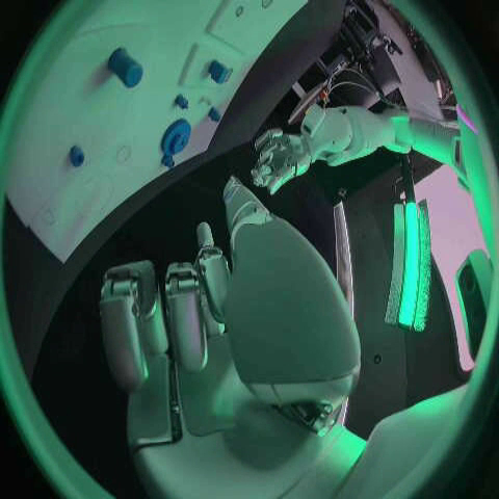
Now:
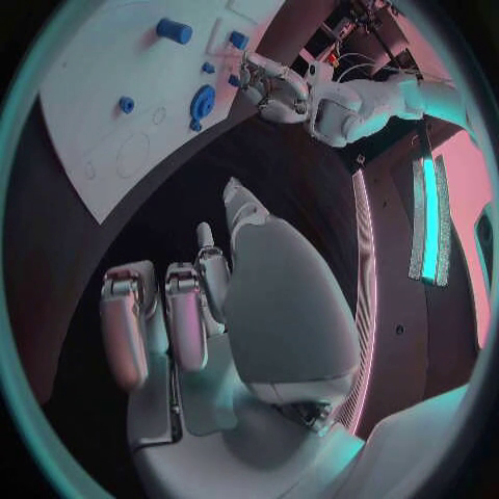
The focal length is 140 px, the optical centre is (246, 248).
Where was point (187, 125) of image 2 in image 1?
[158, 160]
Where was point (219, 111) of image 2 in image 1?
[197, 145]
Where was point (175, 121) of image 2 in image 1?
[142, 158]
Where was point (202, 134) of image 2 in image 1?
[176, 168]
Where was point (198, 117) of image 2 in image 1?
[170, 153]
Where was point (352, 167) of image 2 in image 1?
[335, 199]
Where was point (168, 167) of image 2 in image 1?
[139, 201]
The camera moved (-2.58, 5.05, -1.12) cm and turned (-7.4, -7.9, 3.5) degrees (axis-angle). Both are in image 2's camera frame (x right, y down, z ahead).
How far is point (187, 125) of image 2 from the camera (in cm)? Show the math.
Match in image 1: (158, 160)
Lens distortion: too large to triangulate
Depth by eye ≈ 23.0 cm
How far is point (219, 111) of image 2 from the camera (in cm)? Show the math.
Match in image 1: (197, 145)
Lens distortion: too large to triangulate
Depth by eye ≈ 30.0 cm
